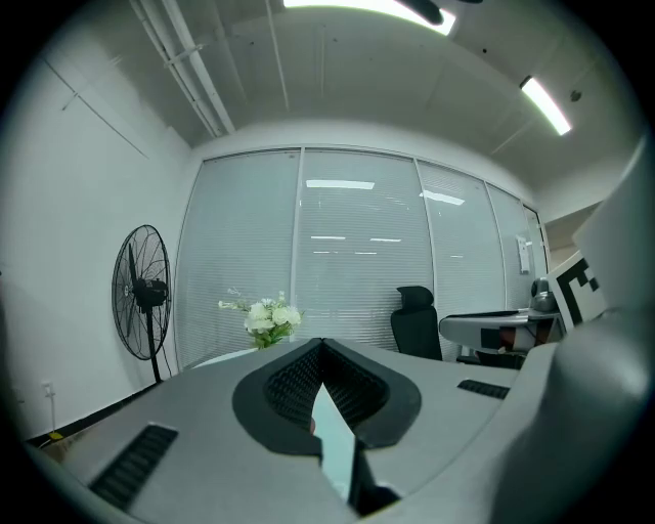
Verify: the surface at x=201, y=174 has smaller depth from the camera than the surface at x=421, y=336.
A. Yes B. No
B.
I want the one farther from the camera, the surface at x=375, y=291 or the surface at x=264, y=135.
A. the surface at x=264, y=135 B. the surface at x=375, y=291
A.
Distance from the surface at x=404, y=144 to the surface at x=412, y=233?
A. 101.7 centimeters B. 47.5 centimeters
A.
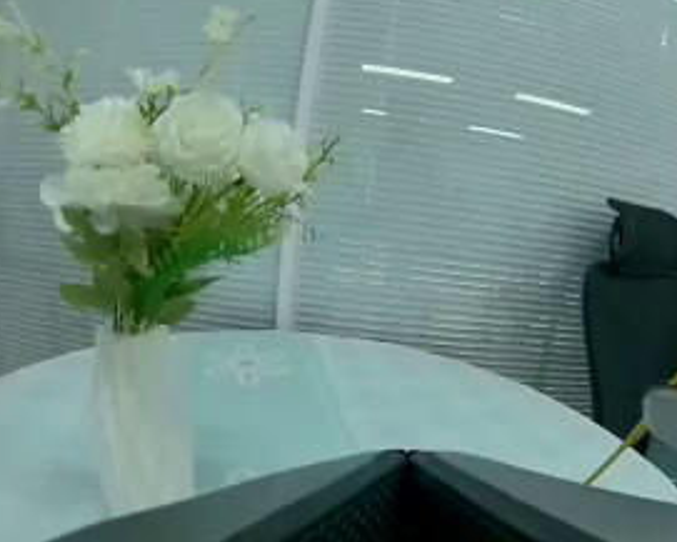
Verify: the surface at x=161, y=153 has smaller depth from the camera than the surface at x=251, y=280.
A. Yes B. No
A.
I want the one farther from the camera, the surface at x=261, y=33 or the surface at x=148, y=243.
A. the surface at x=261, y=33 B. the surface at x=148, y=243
A.
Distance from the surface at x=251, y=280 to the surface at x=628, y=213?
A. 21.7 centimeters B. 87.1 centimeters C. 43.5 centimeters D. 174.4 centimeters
B.
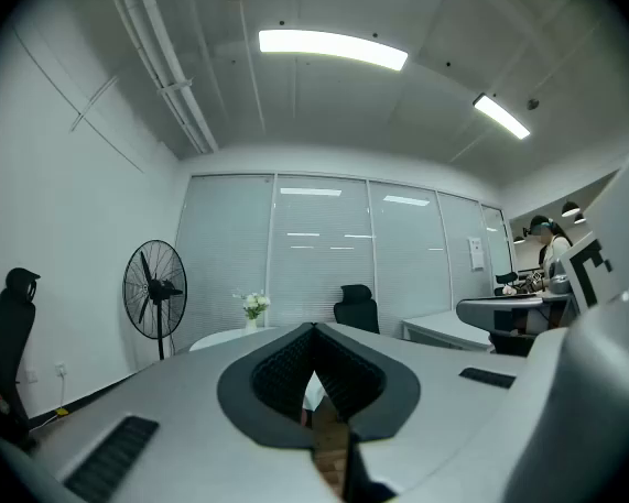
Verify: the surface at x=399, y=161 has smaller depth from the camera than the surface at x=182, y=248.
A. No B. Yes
A.
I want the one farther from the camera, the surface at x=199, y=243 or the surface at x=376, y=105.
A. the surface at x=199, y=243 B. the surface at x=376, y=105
B.
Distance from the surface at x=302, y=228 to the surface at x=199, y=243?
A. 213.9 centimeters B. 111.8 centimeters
B.
